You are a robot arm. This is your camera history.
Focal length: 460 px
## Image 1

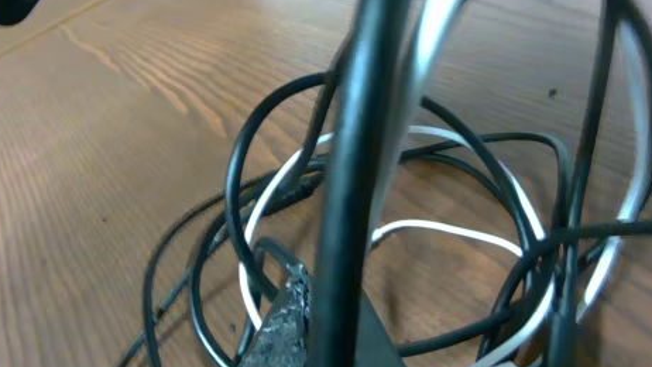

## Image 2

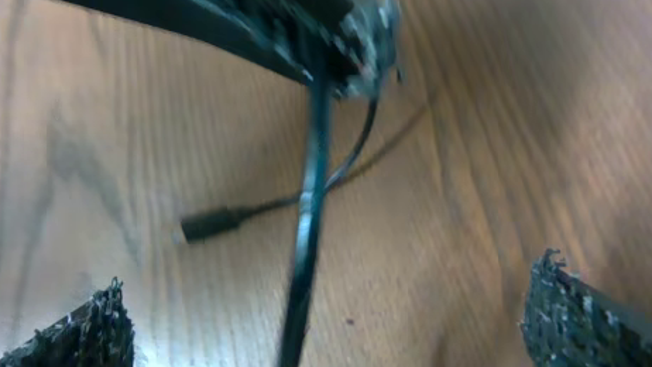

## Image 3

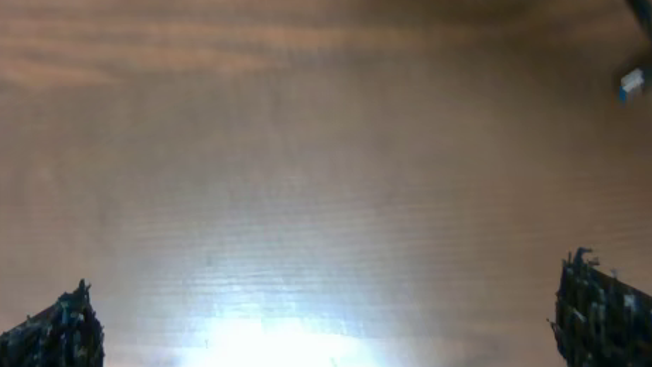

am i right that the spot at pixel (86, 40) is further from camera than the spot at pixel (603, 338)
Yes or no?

yes

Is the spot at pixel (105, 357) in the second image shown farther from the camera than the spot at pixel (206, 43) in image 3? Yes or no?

no

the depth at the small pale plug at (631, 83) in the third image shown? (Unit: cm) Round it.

about 26 cm

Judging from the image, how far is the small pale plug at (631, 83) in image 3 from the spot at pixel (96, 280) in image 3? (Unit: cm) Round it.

about 34 cm

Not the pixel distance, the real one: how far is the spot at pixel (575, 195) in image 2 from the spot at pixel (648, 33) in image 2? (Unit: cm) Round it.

about 13 cm

